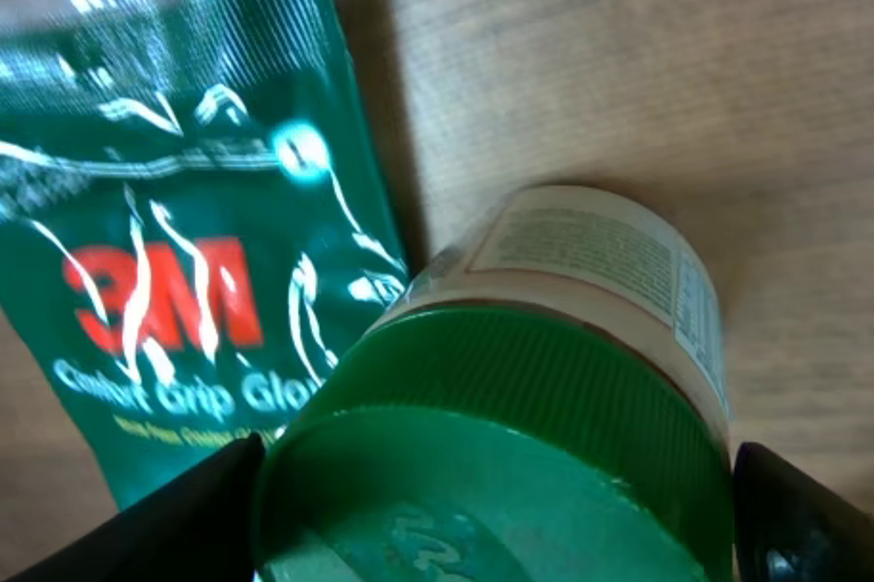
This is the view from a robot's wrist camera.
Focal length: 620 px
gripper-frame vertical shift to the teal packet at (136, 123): Up: 3.5 centimetres.
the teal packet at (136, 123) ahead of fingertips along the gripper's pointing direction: 7.7 centimetres.
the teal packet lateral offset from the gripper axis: Left: 8.9 centimetres.
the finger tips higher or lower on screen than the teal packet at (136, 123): Lower.
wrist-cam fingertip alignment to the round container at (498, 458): Right: 0.0 centimetres; up: 2.1 centimetres.
